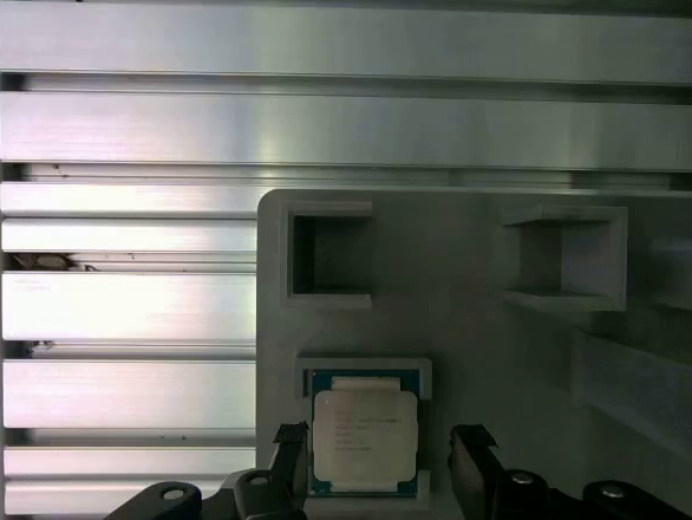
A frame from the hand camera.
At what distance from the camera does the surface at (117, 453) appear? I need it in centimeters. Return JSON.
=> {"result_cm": 21.2}
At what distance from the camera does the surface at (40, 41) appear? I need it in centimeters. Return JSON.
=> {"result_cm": 20.5}
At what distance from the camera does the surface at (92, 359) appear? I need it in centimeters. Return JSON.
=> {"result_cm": 21.1}
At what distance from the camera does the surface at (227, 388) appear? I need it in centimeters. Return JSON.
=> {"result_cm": 21.0}
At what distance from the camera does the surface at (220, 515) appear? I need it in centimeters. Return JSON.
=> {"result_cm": 10.1}
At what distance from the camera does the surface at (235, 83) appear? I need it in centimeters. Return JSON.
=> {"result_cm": 20.8}
